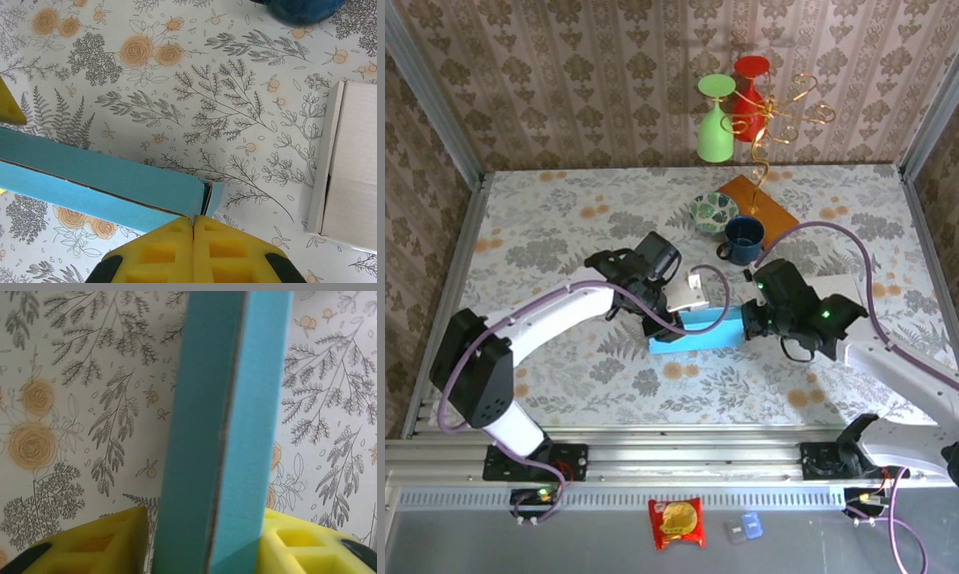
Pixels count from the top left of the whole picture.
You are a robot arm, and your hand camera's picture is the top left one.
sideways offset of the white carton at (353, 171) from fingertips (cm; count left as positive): -12.8
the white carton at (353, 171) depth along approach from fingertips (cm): 8.1
